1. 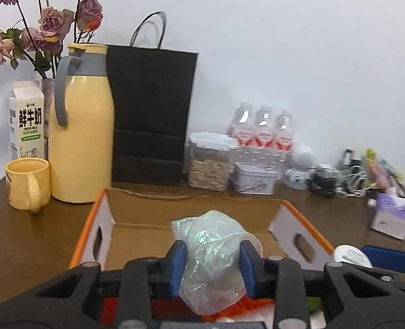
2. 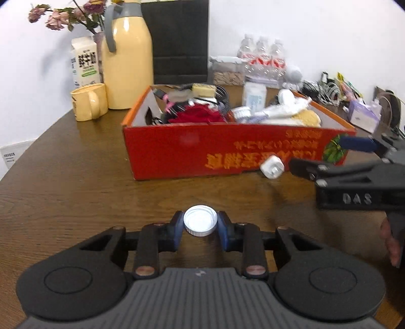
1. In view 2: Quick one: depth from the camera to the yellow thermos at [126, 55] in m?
Somewhere near 0.365 m.
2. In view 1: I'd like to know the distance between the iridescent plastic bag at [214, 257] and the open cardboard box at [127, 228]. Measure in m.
roughly 0.335 m
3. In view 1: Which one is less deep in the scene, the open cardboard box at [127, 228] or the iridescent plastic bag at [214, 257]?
Going with the iridescent plastic bag.
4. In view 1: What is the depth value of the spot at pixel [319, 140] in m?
Maybe 0.824 m.
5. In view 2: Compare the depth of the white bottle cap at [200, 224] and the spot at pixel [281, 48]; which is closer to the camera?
The white bottle cap at [200, 224] sits closer.
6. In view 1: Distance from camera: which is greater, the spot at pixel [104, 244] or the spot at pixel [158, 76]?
It's the spot at pixel [158, 76].
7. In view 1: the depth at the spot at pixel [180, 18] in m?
Close to 0.656 m.
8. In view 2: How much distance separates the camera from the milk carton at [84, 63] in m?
Roughly 0.407 m.
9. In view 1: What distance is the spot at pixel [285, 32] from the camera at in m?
Estimated at 0.704 m.
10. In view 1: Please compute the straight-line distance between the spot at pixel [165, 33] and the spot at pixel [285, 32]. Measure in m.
Roughly 0.341 m in a straight line.
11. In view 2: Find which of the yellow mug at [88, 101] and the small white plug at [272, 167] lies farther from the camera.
The yellow mug, by depth.
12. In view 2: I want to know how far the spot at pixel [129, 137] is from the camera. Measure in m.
Roughly 0.179 m.
